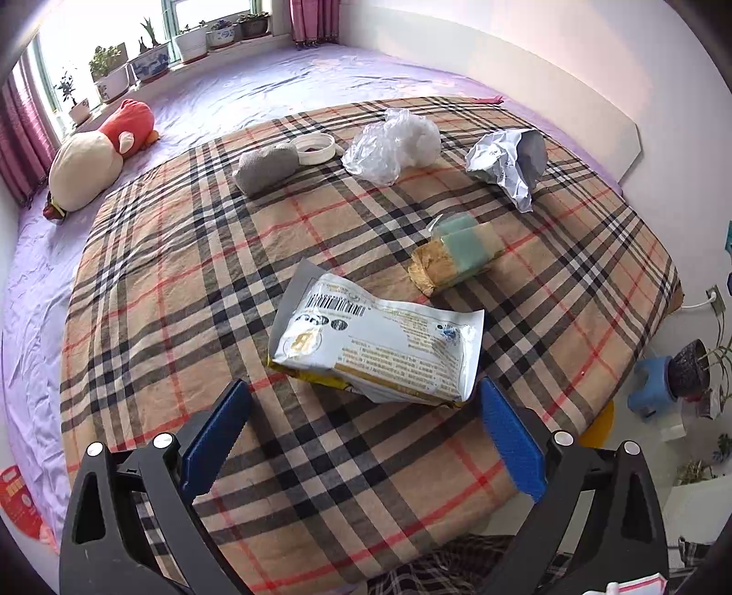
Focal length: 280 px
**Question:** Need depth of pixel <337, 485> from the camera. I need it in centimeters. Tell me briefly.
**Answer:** The image puts pixel <337, 485> at a depth of 9.4 cm.

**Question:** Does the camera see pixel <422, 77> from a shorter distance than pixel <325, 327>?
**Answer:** no

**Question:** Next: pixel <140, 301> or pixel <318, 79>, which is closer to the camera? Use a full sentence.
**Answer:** Measured from the camera, the closer of pixel <140, 301> and pixel <318, 79> is pixel <140, 301>.

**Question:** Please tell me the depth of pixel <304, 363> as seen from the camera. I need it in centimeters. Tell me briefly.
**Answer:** Measured from the camera, pixel <304, 363> is 10.0 cm away.

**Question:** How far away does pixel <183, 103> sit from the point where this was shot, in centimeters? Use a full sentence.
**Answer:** Seen from the camera, pixel <183, 103> lies at a depth of 84.4 cm.

